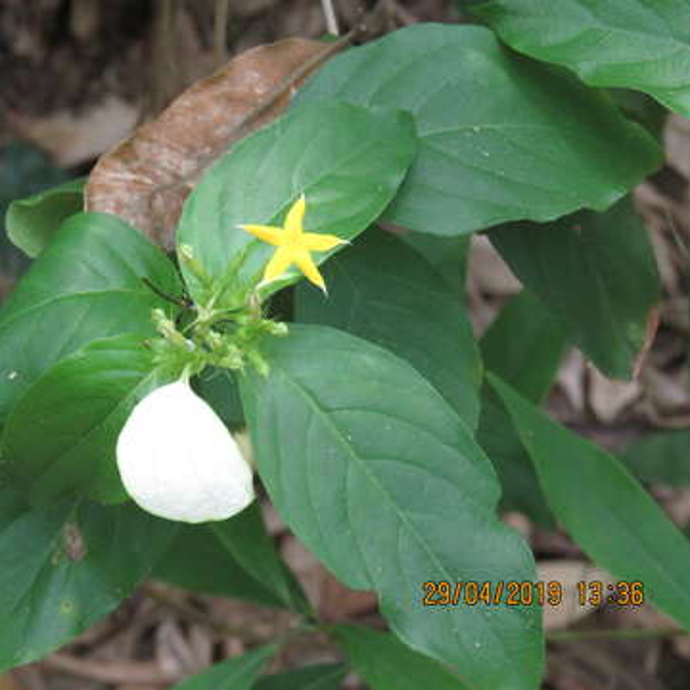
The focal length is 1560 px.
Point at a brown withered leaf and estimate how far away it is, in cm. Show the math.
Pixel: (198, 135)
Opposite edges: (106, 211), (340, 43)
Span in pixels = sqrt((340 - 106)**2 + (211 - 43)**2) = 288 px
Physical span ~ 10.0 cm
Depth = focal length * physical span / span in pixels = 1560 * 10.0 / 288 = 54.2 cm
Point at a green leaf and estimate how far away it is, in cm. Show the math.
Pixel: (487, 129)
Opposite edges: (319, 71), (637, 183)
Span in pixels = sqrt((637 - 319)**2 + (183 - 71)**2) = 337 px
Physical span ~ 10.9 cm
Depth = focal length * physical span / span in pixels = 1560 * 10.9 / 337 = 50.5 cm
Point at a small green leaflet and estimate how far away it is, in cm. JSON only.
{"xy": [52, 326], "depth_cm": 45.8}
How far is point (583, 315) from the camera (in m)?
0.578
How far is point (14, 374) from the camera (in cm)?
45.9
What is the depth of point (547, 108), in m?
0.505
